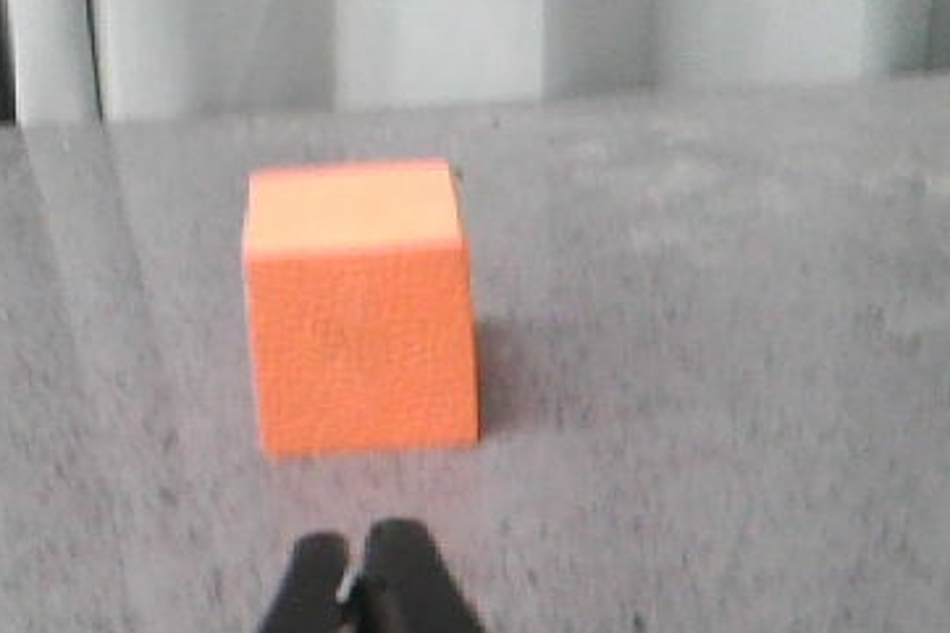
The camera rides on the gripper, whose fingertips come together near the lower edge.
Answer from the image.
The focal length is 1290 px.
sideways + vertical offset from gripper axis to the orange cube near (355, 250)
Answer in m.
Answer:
0.005 left, 0.040 down
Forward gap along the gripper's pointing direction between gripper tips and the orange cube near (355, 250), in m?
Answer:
0.212
